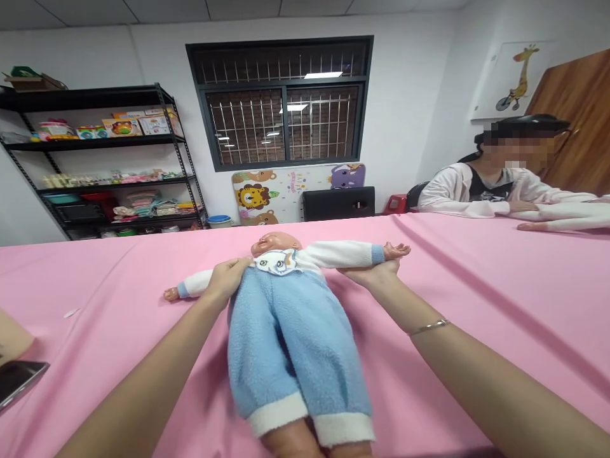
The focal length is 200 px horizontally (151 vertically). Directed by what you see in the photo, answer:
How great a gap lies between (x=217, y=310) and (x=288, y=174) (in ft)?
7.331

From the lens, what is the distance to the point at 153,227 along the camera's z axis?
6.872 ft

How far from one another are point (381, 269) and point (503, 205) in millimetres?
958

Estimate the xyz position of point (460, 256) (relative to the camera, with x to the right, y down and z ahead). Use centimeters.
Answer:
(39.8, 9.8, 62.6)

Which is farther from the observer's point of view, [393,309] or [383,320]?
[383,320]

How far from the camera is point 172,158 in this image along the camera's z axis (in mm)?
1935

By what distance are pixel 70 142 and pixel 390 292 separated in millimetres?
2912

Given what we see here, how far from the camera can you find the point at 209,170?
203.5 centimetres

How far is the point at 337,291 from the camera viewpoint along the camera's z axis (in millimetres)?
444

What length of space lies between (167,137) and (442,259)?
6.799 feet

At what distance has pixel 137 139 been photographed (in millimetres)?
1578

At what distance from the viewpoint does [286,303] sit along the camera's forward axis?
0.971ft

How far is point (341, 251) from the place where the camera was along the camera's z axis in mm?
400

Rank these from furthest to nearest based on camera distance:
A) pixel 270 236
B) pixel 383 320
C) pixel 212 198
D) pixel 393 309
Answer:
pixel 212 198, pixel 270 236, pixel 383 320, pixel 393 309

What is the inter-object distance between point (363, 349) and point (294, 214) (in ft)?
7.183

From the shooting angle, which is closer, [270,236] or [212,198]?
[270,236]

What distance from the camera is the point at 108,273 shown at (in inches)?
18.51

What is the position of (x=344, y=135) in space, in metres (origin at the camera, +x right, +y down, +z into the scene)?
(0.465, -1.565, 2.694)

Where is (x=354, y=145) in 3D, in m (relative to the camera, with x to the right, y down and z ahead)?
(0.541, -1.277, 2.493)

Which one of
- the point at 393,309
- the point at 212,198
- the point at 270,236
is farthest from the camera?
the point at 212,198

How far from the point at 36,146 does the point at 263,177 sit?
2.208 meters

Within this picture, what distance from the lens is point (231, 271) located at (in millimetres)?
306
